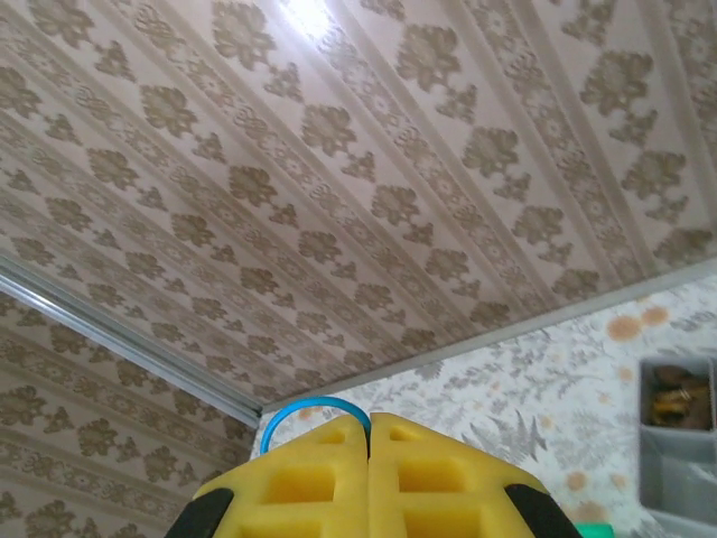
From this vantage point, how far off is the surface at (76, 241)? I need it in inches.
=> 28.1 in.
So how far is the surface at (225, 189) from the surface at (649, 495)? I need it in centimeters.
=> 60.1 cm.
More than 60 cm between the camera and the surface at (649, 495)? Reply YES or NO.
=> NO.
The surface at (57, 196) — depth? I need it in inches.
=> 25.4 in.
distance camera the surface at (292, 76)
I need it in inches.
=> 18.9 in.
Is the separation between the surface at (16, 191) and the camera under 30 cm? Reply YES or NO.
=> NO.
